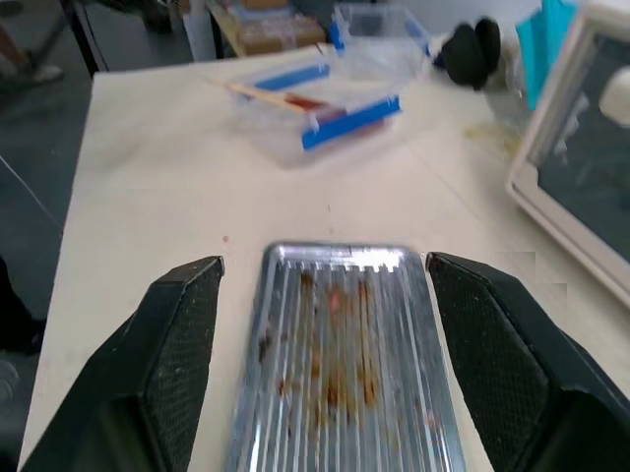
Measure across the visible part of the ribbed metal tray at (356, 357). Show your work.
Real size ≈ 14.0 cm
Opposite edges: (247, 357), (443, 357)
Size in pixels = 443 − 247 = 196 px
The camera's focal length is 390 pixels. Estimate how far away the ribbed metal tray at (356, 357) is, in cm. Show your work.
Distance = focal length × real size / size in pixels = 390 × 14.0 / 196 = 27.9 cm
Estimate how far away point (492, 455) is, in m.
0.070
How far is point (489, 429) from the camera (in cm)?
7.1
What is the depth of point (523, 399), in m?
0.062
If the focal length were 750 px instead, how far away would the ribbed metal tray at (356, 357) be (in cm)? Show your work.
Distance = focal length × real size / size in pixels = 750 × 14.0 / 196 = 53.6 cm
